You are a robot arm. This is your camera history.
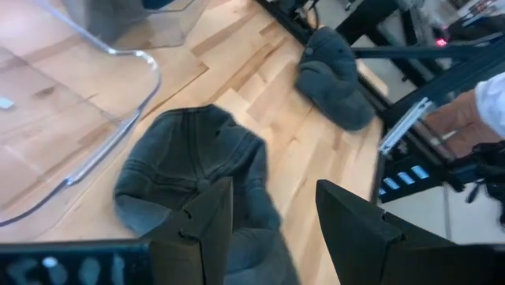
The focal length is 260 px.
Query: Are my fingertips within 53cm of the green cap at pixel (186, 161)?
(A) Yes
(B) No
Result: (A)
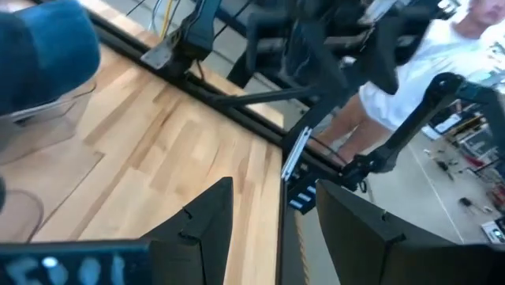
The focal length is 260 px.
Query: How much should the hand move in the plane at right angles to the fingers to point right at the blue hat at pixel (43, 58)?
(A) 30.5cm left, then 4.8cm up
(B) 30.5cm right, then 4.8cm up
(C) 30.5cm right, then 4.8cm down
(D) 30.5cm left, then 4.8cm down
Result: (A)
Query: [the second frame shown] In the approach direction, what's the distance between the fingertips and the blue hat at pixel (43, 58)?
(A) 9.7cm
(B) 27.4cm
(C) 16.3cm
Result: (B)
